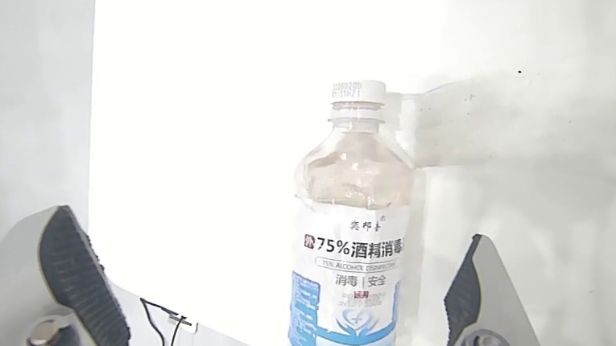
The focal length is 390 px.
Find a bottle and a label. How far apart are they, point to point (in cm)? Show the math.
Bottle: at (353, 184), depth ≈ 19.6 cm
Label: at (346, 267), depth ≈ 20.3 cm
Offset across the image ≈ 4.3 cm
Depth offset = 20.3 − 19.6 = 0.7 cm
Straight-line distance = √(offset across the image² + depth offset²) = √(4.3² + 0.7²) = 4.4 cm
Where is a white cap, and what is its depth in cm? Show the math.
Position in the image: (353, 90)
Edges: (332, 90), (385, 92)
Apparent size = √((385 − 332)² + (92 − 90)²) = 53 px
Actual size ≈ 2.7 cm
Depth = focal length × actual size / apparent size = 390 × 2.7 / 53 = 19.9 cm
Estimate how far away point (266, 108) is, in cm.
26.9
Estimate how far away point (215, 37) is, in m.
0.27
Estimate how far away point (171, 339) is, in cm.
119.9
